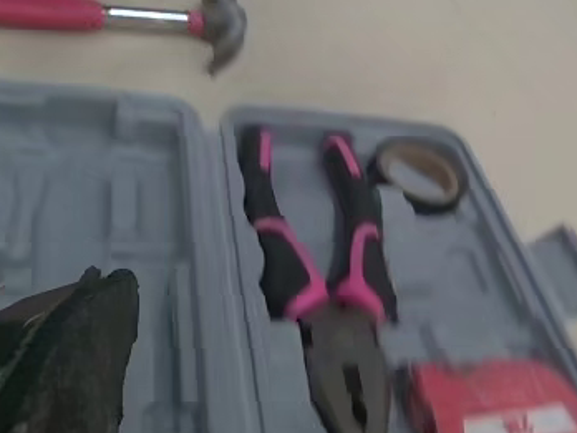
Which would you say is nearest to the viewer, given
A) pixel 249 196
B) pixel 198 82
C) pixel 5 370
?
pixel 5 370

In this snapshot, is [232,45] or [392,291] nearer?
[392,291]

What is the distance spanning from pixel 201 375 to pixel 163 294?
0.112 feet

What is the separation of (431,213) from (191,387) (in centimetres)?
14.2

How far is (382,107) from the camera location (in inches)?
13.99

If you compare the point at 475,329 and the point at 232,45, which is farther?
the point at 232,45

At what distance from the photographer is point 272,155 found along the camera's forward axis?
0.945ft

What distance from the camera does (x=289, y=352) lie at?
0.213 m

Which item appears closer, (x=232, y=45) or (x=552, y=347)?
(x=552, y=347)

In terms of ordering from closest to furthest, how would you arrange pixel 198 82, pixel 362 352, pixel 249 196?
pixel 362 352 < pixel 249 196 < pixel 198 82

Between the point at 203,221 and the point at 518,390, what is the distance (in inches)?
4.86

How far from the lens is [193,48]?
35.2cm

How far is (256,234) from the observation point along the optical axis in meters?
0.245

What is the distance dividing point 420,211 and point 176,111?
0.115m

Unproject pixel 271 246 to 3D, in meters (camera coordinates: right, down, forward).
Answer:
(-0.006, 0.011, 0.241)

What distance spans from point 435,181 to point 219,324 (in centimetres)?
14.0

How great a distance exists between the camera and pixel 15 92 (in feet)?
0.858

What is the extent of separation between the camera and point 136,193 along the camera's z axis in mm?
250

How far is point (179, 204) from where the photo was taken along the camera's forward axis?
0.246 meters

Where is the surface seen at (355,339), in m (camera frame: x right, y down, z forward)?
(0.023, 0.041, 0.219)

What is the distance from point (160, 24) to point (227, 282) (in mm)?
189

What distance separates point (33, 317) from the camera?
0.246ft

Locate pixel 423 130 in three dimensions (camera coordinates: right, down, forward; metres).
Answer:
(0.067, -0.043, 0.315)
